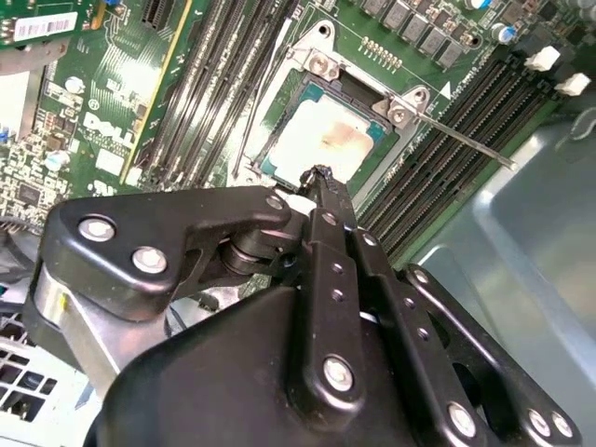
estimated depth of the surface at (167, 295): 0.07 m.
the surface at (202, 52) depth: 0.17 m.
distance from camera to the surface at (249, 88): 0.18 m.
